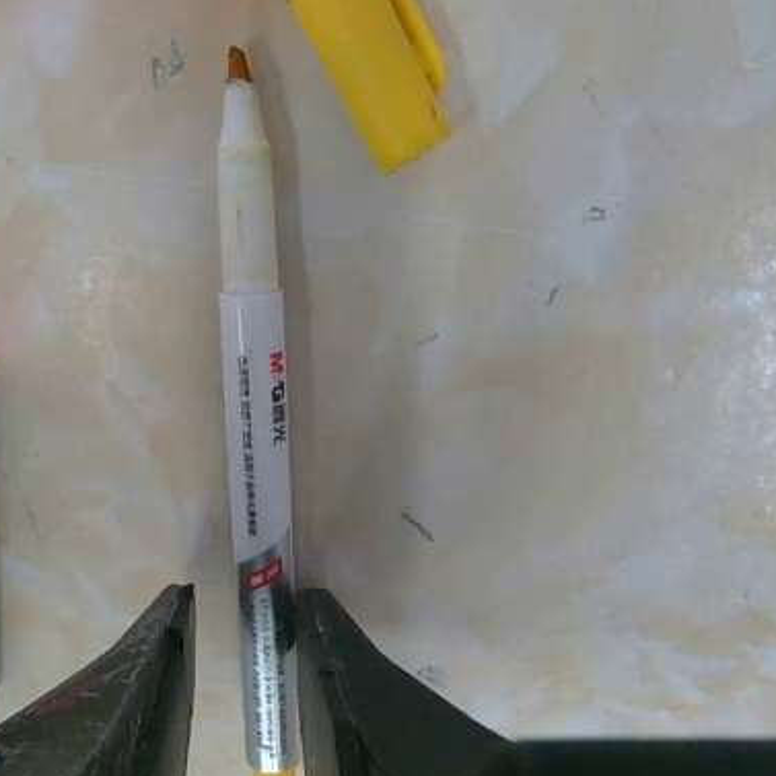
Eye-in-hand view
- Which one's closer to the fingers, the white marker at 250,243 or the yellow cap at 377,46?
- The white marker.
